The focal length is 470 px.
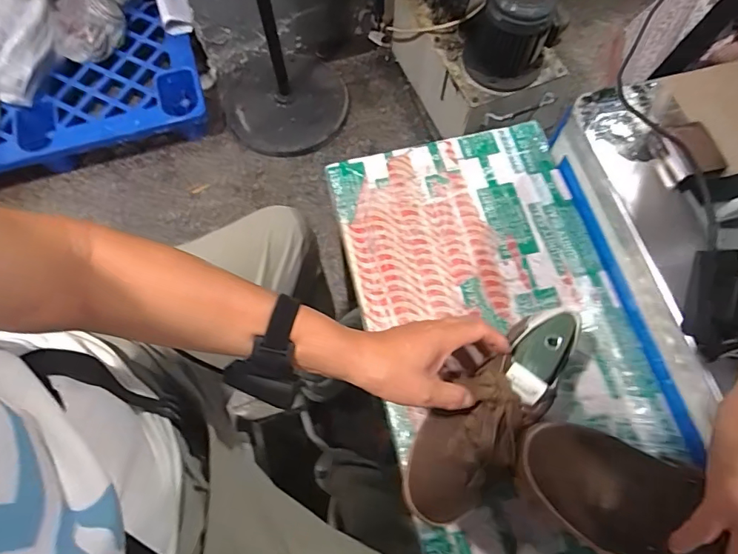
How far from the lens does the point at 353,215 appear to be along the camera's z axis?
63.7 cm

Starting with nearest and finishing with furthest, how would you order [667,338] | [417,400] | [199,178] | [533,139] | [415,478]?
[417,400] → [415,478] → [667,338] → [533,139] → [199,178]

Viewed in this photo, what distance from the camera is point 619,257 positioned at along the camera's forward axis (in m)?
0.58

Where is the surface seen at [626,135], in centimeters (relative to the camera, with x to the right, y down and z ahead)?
(32.2, -17.8, 58.2)

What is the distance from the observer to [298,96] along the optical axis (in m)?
1.52

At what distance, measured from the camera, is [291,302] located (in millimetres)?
418

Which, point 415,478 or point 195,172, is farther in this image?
point 195,172

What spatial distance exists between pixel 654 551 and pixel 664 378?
8.96 inches

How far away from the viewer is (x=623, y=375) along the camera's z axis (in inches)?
21.83

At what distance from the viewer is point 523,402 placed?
447 mm

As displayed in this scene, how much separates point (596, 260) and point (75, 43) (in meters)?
1.62

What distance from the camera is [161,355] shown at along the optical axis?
20.80 inches

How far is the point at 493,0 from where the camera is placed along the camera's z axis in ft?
3.65

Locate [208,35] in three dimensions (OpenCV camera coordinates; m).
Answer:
(-0.527, -0.792, 1.528)

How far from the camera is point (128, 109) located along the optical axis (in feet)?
4.62

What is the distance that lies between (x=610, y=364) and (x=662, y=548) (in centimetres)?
22.4

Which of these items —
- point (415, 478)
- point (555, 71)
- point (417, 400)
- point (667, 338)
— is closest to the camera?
point (417, 400)

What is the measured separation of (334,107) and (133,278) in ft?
4.34

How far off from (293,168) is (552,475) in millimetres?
1252

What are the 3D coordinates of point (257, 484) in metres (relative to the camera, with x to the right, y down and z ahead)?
(-0.125, 0.233, 0.521)

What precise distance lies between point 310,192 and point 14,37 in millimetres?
947

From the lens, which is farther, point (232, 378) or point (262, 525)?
point (262, 525)
